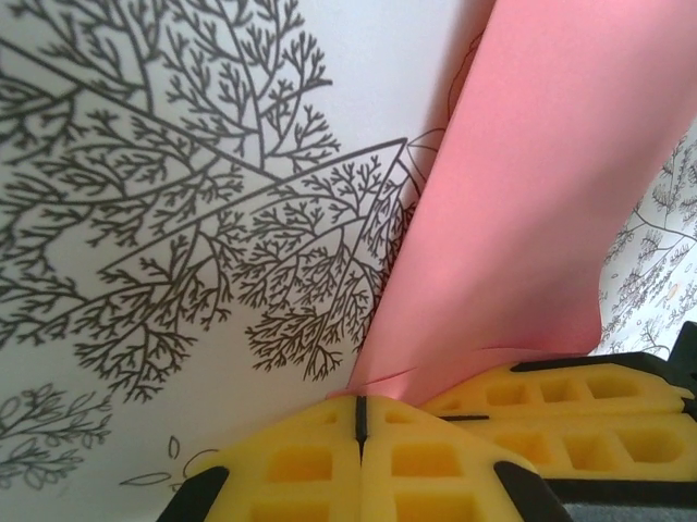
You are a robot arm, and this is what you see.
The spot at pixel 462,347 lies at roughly 10.9 cm from the camera.
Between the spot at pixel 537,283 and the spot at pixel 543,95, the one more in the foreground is the spot at pixel 543,95.
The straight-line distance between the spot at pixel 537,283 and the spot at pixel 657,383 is 3.6 cm.
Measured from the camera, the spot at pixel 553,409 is 9.7 cm away.
